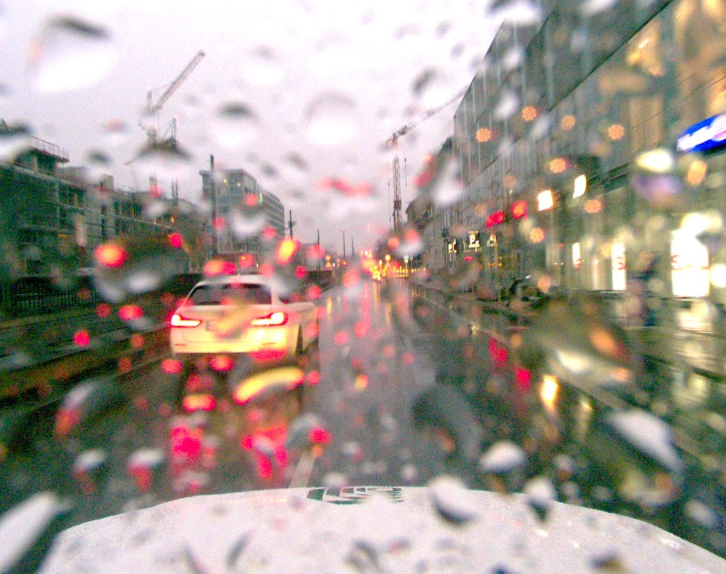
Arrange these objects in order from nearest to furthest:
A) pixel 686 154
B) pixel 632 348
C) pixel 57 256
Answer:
1. pixel 632 348
2. pixel 686 154
3. pixel 57 256

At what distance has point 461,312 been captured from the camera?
3676 centimetres

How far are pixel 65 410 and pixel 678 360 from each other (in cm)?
870

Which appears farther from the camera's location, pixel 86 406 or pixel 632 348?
pixel 632 348

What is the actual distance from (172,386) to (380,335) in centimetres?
5721

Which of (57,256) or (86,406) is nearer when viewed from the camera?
(86,406)

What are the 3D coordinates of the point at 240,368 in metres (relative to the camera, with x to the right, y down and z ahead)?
(-1.56, 1.01, 7.35)

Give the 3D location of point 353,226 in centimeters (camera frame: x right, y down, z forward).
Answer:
(-116, -659, 6389)

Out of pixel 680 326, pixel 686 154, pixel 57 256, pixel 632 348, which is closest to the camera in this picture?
pixel 632 348

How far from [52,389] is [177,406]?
1.52 m

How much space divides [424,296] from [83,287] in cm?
7072

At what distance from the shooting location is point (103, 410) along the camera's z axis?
707cm

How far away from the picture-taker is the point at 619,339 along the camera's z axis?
12.4m

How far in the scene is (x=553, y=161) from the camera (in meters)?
16.8

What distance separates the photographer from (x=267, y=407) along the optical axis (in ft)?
24.0

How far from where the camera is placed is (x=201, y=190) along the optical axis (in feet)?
24.3

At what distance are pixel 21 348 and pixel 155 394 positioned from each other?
1.61 meters

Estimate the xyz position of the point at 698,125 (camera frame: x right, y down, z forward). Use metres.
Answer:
(8.97, -4.28, 15.79)

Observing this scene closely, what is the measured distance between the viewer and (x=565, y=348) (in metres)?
16.5

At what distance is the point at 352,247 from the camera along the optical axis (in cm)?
6399

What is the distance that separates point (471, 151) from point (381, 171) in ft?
41.7

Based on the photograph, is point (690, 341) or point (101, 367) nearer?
point (101, 367)

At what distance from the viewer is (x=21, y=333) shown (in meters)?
6.83
